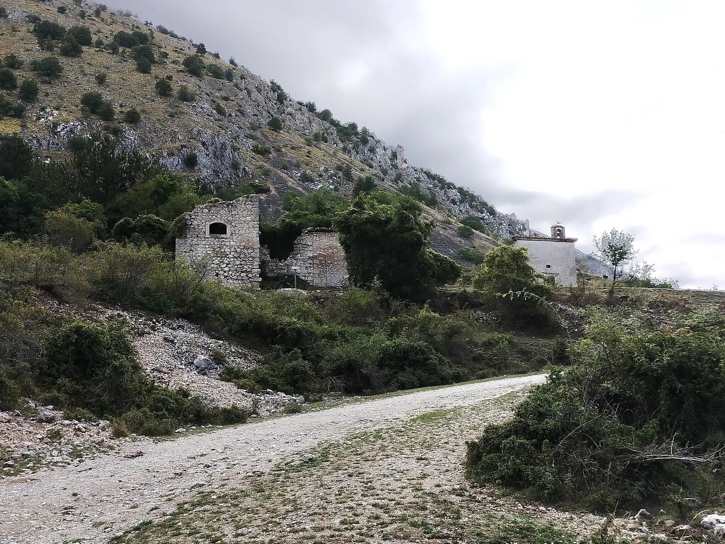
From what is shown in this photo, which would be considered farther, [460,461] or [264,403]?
[264,403]

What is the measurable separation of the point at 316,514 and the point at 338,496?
641 millimetres

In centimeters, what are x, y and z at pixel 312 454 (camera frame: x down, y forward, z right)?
(313, 923, -86)

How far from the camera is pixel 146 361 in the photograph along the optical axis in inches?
592

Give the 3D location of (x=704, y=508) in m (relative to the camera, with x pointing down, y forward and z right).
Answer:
(2.71, 6.20, 3.93)

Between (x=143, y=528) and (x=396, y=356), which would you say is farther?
(x=396, y=356)

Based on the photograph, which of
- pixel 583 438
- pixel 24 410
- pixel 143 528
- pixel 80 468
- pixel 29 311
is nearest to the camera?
pixel 143 528

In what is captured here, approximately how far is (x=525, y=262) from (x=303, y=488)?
23796 mm

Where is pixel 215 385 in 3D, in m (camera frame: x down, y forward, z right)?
(3.19, 15.11, -4.14)

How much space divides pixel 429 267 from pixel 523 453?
21574 millimetres

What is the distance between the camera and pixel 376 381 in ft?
58.9

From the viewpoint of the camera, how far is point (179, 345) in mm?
16750

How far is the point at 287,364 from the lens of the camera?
17.3 metres

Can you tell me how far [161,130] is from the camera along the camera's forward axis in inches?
2463

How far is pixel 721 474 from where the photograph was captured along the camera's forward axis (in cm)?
698

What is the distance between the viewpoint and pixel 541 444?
774 cm

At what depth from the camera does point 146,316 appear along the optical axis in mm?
17656

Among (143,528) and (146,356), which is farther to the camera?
(146,356)

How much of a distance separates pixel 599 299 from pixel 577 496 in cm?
2663

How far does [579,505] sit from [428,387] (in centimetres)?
1170

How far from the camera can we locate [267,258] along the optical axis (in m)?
32.5

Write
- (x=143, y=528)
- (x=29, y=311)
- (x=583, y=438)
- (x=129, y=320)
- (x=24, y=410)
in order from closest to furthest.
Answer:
(x=143, y=528) → (x=583, y=438) → (x=24, y=410) → (x=29, y=311) → (x=129, y=320)

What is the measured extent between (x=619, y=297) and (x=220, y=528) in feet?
97.4
